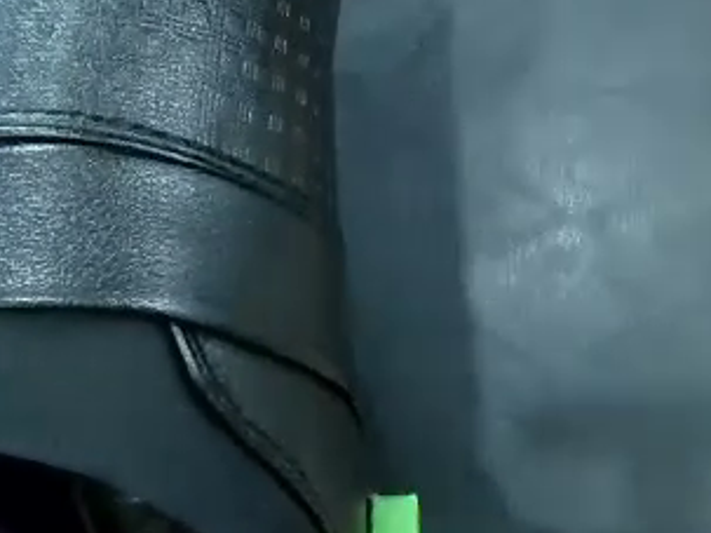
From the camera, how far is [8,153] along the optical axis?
10.0 cm

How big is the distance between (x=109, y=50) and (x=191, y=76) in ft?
0.04

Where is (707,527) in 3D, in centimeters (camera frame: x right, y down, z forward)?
(9.3, 6.8, 20.5)

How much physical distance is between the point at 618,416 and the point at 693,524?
36mm

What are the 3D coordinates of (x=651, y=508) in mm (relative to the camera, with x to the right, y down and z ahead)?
(78, 63, 209)

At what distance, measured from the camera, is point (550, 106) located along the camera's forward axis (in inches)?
8.83

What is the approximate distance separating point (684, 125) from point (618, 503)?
0.335 feet

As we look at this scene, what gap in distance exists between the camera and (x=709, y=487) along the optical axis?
0.675ft

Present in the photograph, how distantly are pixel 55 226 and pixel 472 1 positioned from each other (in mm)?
166

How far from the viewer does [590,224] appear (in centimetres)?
22.0

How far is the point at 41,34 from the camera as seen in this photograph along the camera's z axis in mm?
104

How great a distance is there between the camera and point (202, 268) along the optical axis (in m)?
0.10

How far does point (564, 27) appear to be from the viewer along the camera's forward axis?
0.22 meters

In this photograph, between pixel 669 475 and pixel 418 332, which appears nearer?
pixel 669 475

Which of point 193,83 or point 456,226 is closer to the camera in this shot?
point 193,83

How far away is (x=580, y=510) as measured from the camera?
214 mm

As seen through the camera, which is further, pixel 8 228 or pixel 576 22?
pixel 576 22
